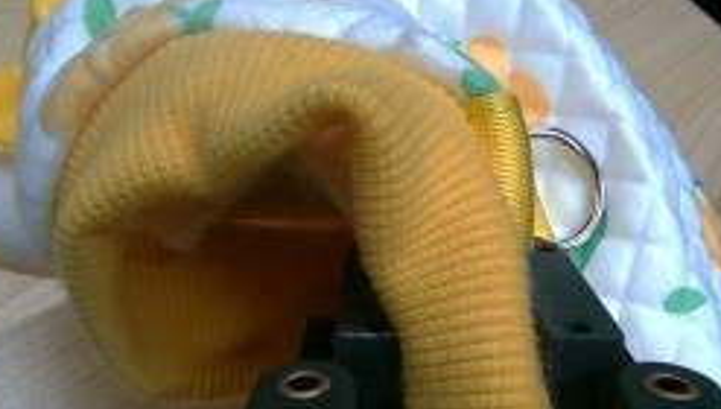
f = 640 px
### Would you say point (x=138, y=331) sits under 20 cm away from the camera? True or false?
True.

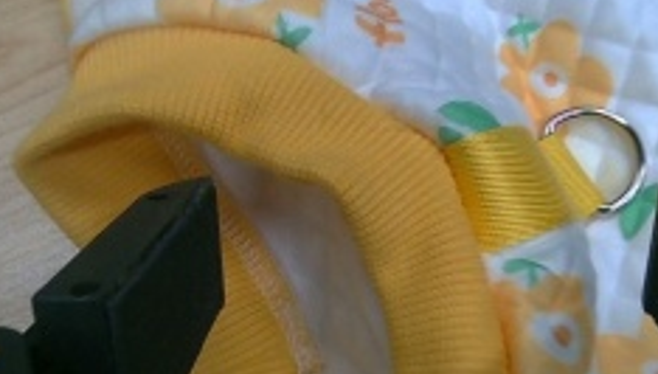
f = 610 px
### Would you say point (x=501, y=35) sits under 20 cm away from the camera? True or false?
True.

